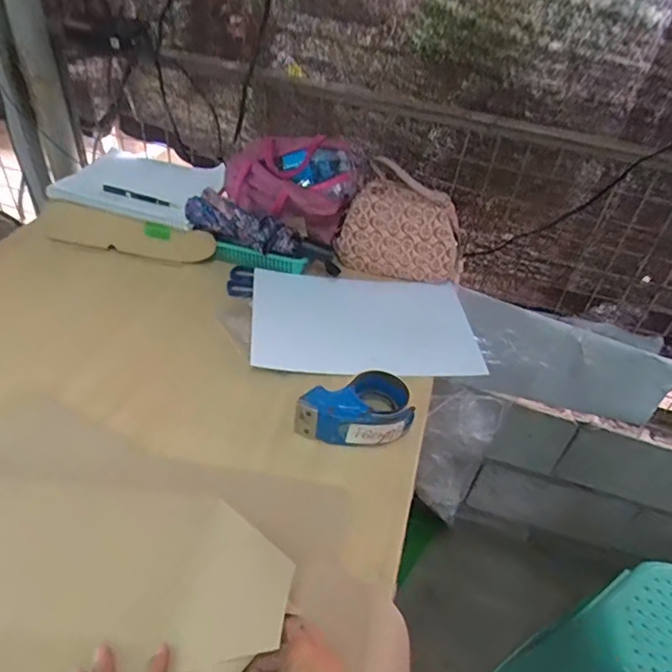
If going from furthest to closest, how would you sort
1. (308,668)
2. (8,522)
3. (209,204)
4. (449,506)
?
(449,506) → (209,204) → (8,522) → (308,668)

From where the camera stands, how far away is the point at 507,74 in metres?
1.060

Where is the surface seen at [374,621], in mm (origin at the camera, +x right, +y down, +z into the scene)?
(42, 311, 579)

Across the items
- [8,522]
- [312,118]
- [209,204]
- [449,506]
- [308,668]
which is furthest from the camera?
[449,506]

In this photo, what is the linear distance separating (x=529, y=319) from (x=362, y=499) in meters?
0.687

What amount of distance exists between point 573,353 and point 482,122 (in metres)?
0.531

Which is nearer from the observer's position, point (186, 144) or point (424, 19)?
point (424, 19)

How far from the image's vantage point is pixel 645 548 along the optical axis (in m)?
1.581

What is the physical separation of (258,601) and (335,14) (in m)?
0.967

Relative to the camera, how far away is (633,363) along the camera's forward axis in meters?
1.216

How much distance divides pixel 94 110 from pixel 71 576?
1.062 m

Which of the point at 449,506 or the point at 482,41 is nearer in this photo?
the point at 482,41

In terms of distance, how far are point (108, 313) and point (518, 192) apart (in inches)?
32.62

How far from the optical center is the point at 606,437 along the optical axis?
1.390 m

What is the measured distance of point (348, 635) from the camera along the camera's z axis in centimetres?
57.1

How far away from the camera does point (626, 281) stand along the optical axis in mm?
1190

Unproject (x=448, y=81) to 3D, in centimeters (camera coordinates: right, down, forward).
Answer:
(22.4, -50.6, 105.8)

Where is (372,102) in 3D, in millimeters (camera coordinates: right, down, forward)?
(69, -444, 1012)

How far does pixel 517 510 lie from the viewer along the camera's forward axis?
63.74 inches

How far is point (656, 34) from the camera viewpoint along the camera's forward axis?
3.410ft

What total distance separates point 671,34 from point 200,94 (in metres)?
0.966

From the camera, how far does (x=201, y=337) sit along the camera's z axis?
885 millimetres

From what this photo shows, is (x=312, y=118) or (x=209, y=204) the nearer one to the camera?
(x=209, y=204)
